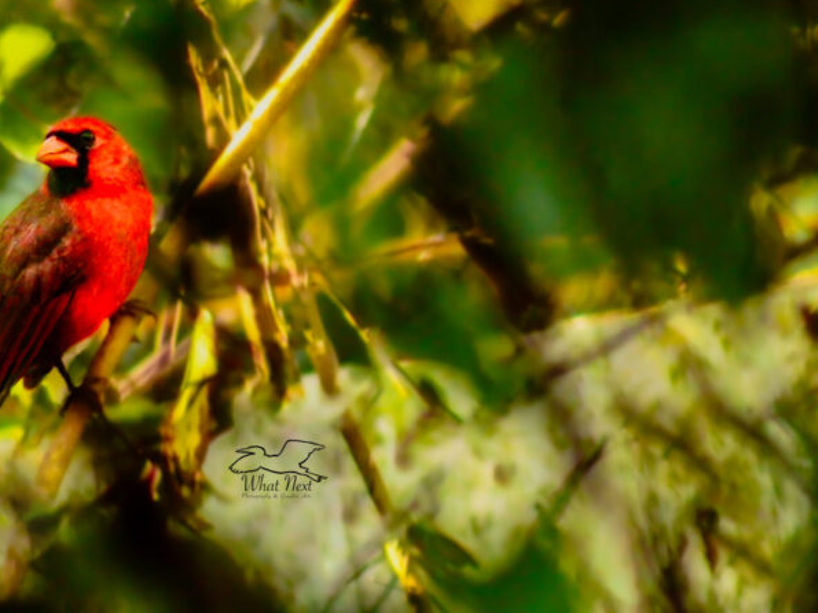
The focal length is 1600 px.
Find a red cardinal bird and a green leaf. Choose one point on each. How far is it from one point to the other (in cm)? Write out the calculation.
Red cardinal bird: at (51, 278), depth ~ 70.7 cm
Green leaf: at (194, 397), depth ~ 71.8 cm
Offset across the image ~ 8.3 cm
Depth offset = 71.8 - 70.7 = 1.1 cm
Distance = sqrt(offset across the image**2 + depth offset**2) = sqrt(8.3**2 + 1.1**2) = 8.4 cm
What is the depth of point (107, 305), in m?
0.715
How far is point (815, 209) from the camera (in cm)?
72.5
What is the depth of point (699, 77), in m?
0.719
